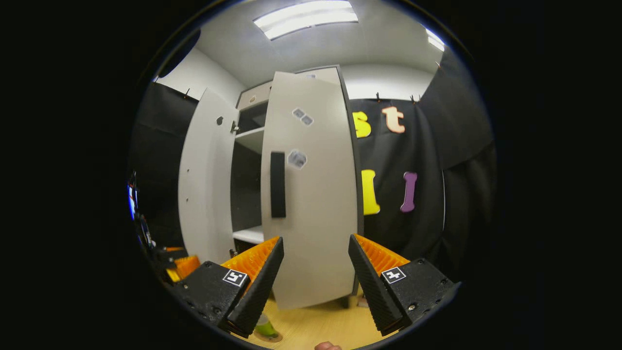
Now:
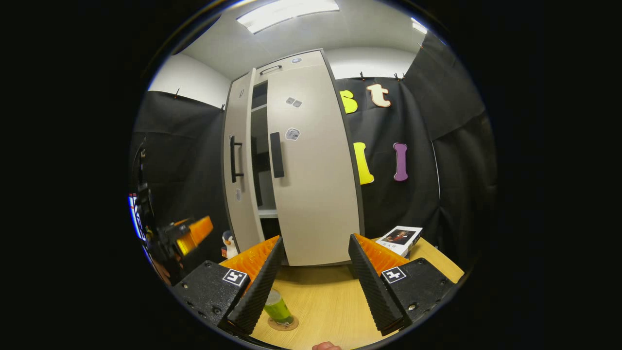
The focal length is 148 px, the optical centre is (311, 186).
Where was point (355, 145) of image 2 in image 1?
[364, 172]
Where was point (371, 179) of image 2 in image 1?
[377, 209]
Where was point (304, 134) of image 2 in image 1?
[307, 167]
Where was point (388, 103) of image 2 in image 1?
[402, 128]
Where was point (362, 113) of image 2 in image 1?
[375, 137]
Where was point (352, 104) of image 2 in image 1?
[365, 127]
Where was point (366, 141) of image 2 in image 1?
[376, 169]
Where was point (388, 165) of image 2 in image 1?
[396, 195]
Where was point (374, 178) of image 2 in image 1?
[380, 209]
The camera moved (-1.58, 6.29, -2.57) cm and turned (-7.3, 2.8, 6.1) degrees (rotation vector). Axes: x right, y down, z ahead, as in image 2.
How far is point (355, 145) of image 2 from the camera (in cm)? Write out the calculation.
Match in image 1: (364, 172)
Lens distortion: too large to triangulate
Estimated depth ≈ 83.7 cm
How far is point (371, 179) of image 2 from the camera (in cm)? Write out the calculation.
Match in image 1: (377, 209)
Lens distortion: too large to triangulate
Estimated depth ≈ 85.5 cm
